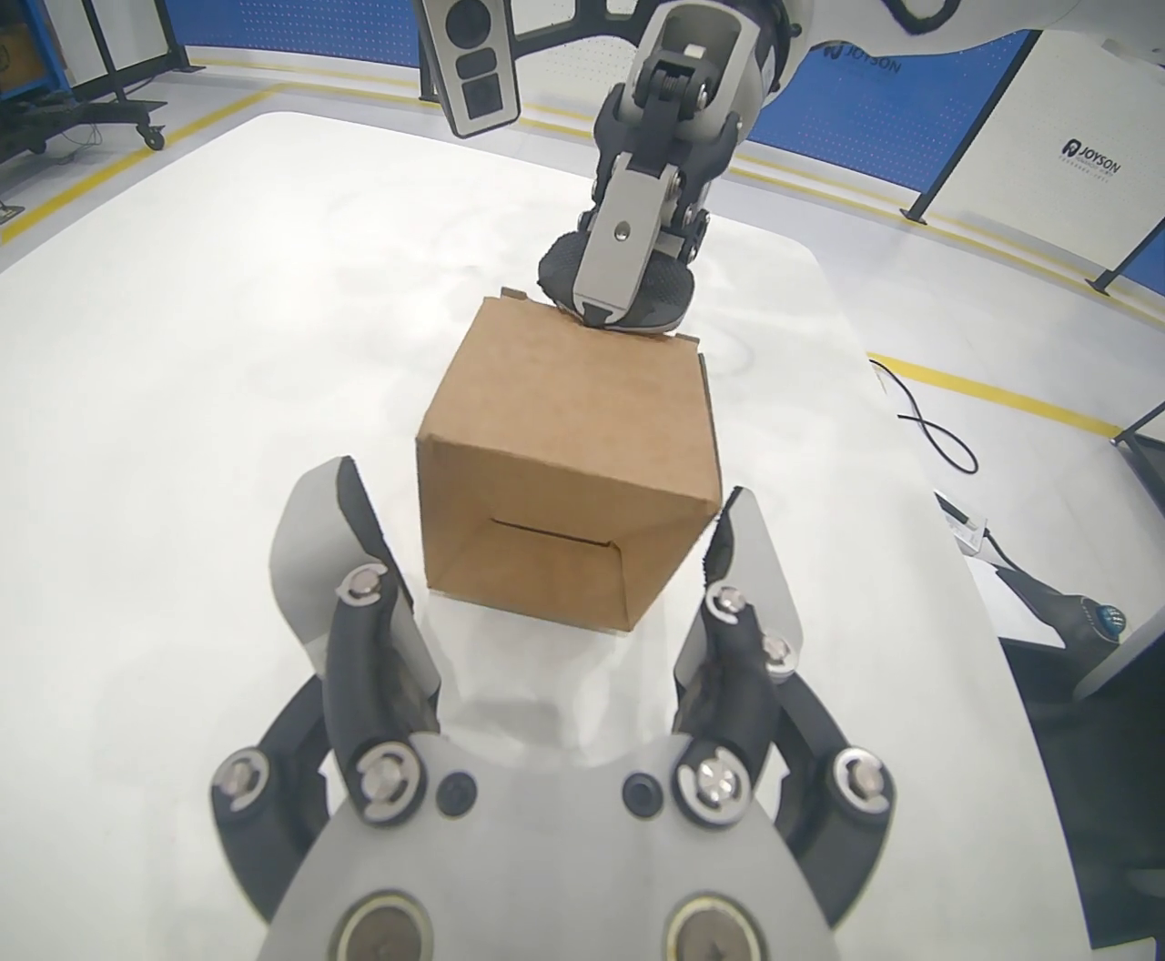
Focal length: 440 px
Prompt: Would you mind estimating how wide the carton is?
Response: 7.8cm

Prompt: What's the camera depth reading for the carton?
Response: 11.6cm

